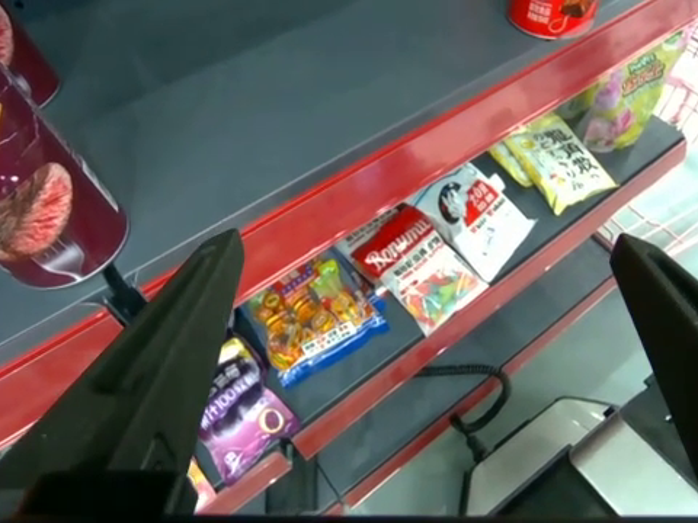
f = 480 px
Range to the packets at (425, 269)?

Around 70.1 centimeters

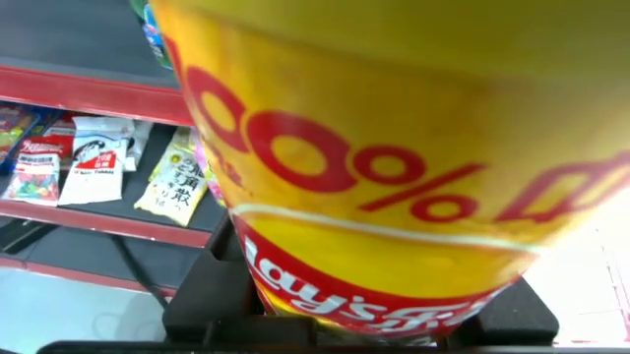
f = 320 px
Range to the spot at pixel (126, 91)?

Around 35.3 centimeters

